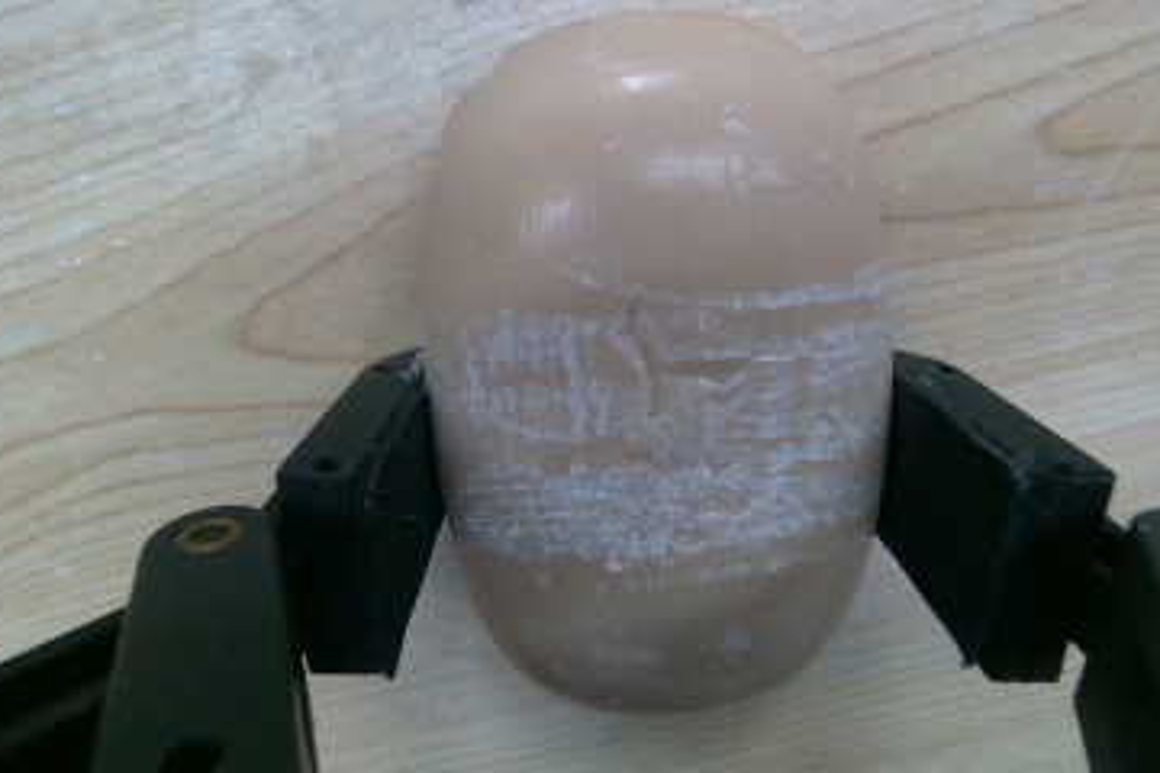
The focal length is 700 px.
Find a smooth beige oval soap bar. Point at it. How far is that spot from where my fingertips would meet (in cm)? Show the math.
Where the fingertips would meet: at (645, 399), depth ~ 11.2 cm
Smooth beige oval soap bar: at (662, 336), depth ~ 7.1 cm
Ahead = object depth - fingertip depth = 7.1 - 11.2 = -4.1 cm
Right of the fingertips ~ -0.2 cm
Down from the fingertips ~ -0.7 cm
Distance = sqrt(ahead**2 + right**2 + down**2) = sqrt((-4.1)**2 + (-0.2)**2 + (-0.7)**2) = 4.2 cm
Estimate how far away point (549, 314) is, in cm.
7.1
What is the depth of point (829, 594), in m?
0.080
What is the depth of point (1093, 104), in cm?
9.7
